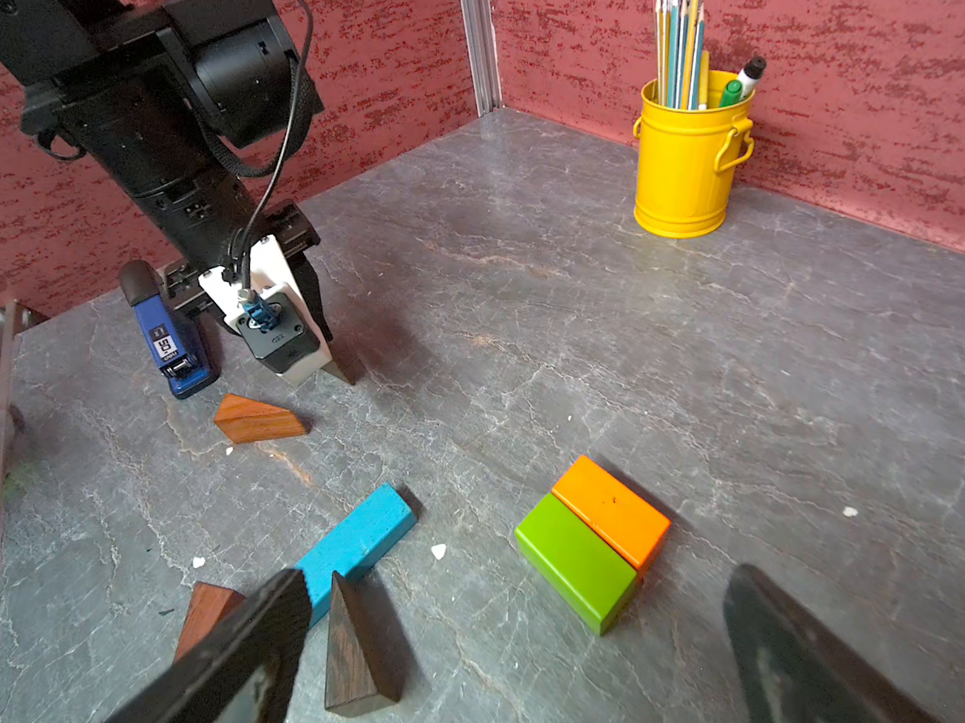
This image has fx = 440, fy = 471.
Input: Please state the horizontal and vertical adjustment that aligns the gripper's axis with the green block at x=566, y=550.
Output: 2.8 cm right, then 10.2 cm down.
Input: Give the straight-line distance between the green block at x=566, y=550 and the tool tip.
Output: Around 14.4 cm.
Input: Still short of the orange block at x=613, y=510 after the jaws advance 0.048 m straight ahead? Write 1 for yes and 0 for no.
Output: 1
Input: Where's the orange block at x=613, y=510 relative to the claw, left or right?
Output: Right.
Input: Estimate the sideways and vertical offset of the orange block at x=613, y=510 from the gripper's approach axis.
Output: 5.5 cm right, then 9.1 cm down.
